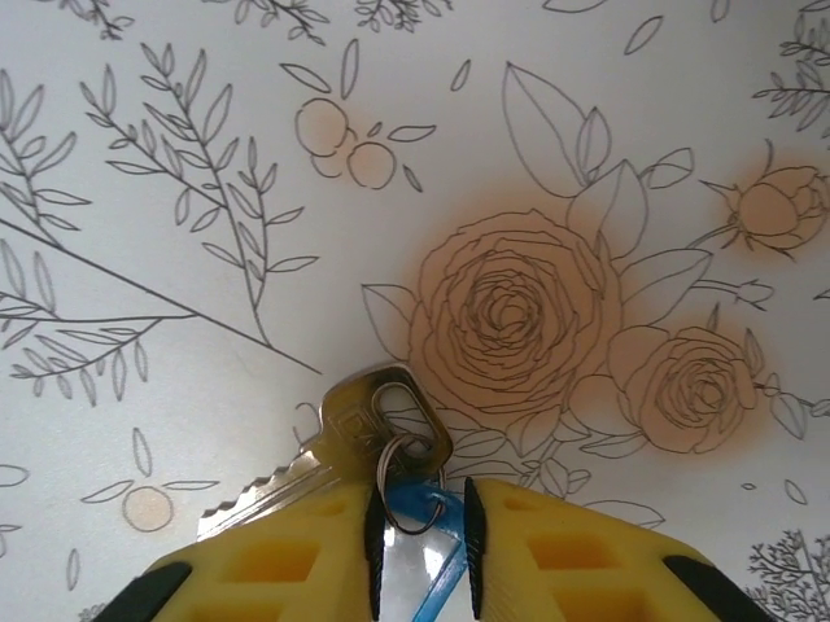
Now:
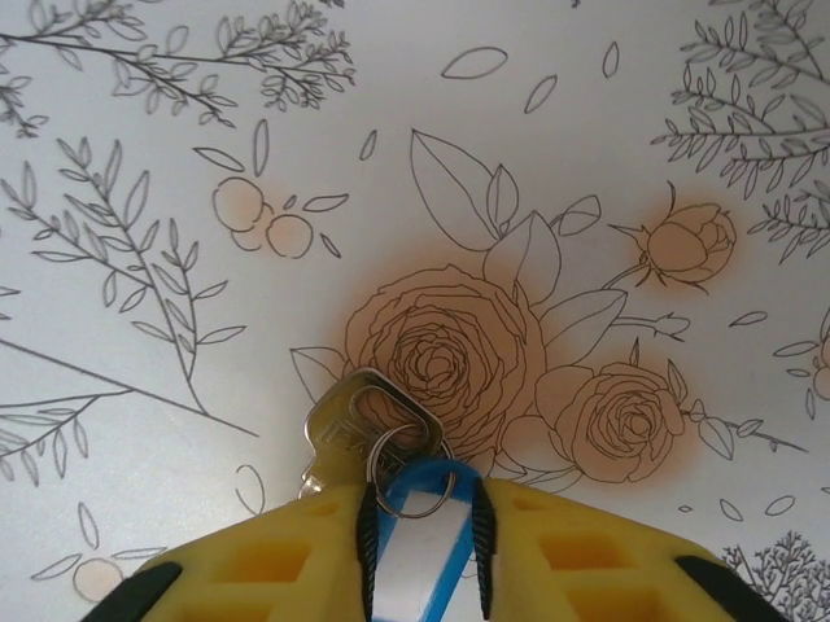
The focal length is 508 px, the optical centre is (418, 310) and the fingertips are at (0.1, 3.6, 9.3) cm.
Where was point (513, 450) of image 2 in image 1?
[579, 409]
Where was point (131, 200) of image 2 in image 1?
[212, 114]
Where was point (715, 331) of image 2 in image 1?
[798, 302]
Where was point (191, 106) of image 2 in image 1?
[281, 19]
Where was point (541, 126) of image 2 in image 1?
[641, 69]
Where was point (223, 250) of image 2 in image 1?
[302, 175]
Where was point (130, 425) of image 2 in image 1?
[192, 351]
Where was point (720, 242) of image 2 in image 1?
[814, 209]
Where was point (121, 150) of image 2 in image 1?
[205, 60]
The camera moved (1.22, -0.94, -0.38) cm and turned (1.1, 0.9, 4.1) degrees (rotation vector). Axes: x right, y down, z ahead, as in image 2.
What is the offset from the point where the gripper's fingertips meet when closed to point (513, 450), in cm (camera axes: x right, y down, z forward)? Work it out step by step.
Same point in image 1: (579, 409)
Lens distortion: small
Corrected for the turn = (579, 409) rotated by (-1.1, -0.9, -4.1) degrees = (578, 407)
Shift in x = 578 − 513 = 65 px
Pixels from centre = 578 − 418 = 160 px
Depth = (focal length × move right − pixels from centre × move ahead) ÷ shift = (508 × 1.22 − 160 × (-0.38)) ÷ 65 = (619.76 − (-60.8)) ÷ 65 = 680.56 ÷ 65 = 10.5 cm
Right of the camera = (x − centre x) × depth ÷ focal length = (513 − 418) × 10.5 ÷ 508 = 2.0 cm
Down from the camera = (y − centre y) × depth ÷ focal length = (450 − 310) × 10.5 ÷ 508 = 2.9 cm
Offset = (right, down, depth) − fingertips = (2.0, 2.9, 10.5) − (0.1, 3.6, 9.3) = (1.9, -0.7, 1.2) cm
Between the fingers? maybe
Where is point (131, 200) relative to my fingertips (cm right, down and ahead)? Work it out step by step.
Same point in image 1: (212, 114)
Lens distortion: small
Corrected for the turn = (212, 114) rotated by (-1.1, -0.9, -4.1) degrees = (191, 139)
Shift in y = 139 − 200 = -61 px
Pixels from centre = 139 − 310 = -171 px
Depth = (focal length × move down − pixels from centre × move ahead) ÷ shift = (508 × (-0.94) − (-171) × (-0.38)) ÷ (-61) = (-477.52 − 64.98) ÷ (-61) = -542.5 ÷ (-61) = 8.9 cm
Right of the camera = (x − centre x) × depth ÷ focal length = (131 − 418) × 8.9 ÷ 508 = -5.0 cm
Down from the camera = (y − centre y) × depth ÷ focal length = (200 − 310) × 8.9 ÷ 508 = -1.9 cm
Offset = (right, down, depth) − fingertips = (-5.0, -1.9, 8.9) − (0.1, 3.6, 9.3) = (-5.1, -5.5, -0.4) cm
Between the fingers? no
